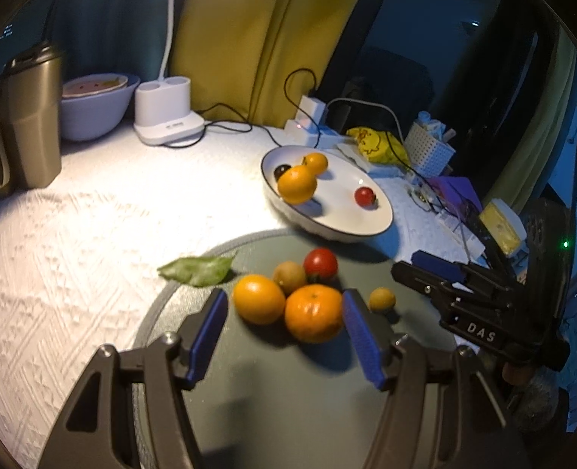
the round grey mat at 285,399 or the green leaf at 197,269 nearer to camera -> It looks like the round grey mat is nearer.
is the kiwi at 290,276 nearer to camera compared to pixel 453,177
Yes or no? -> Yes.
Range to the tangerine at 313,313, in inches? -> About 5.4 in.
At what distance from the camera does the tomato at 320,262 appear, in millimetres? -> Approximately 184 mm.
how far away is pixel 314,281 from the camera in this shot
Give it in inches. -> That's 7.1 in.
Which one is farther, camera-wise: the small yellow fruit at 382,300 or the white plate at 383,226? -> My answer is the white plate.
